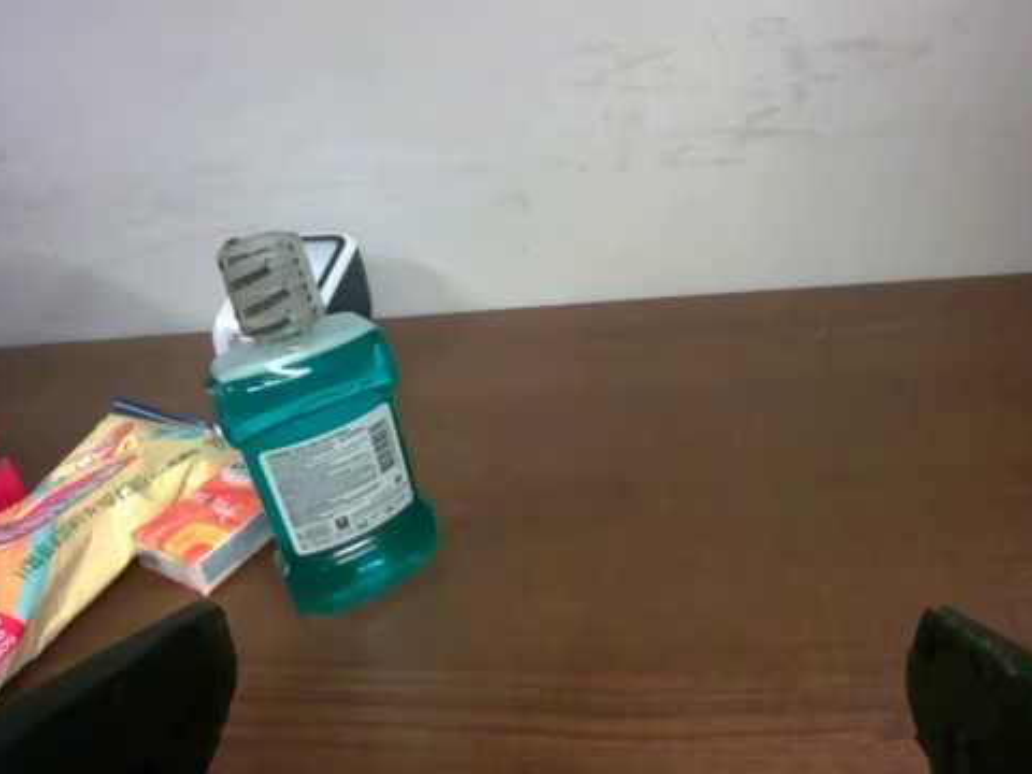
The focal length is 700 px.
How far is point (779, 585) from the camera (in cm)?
32.1
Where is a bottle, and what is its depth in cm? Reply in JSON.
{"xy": [299, 388], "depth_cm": 27.9}
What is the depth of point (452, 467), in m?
0.429
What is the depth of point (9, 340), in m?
0.688
